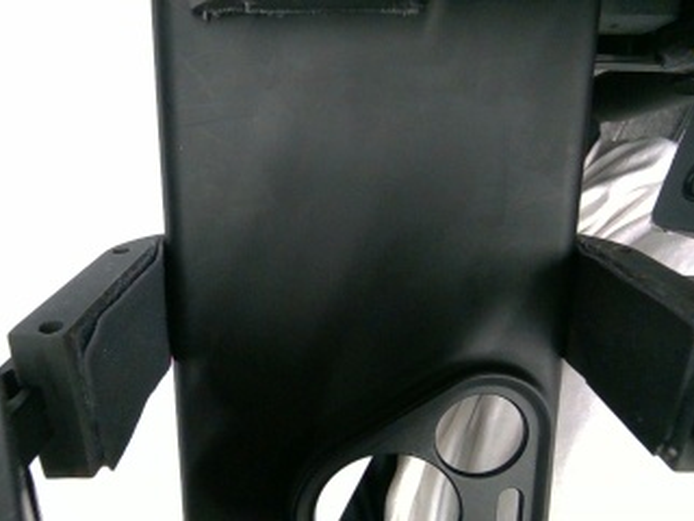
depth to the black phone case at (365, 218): 79 mm
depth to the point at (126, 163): 162 mm
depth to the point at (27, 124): 149 mm
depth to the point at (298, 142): 76 mm
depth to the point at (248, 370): 84 mm
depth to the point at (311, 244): 79 mm
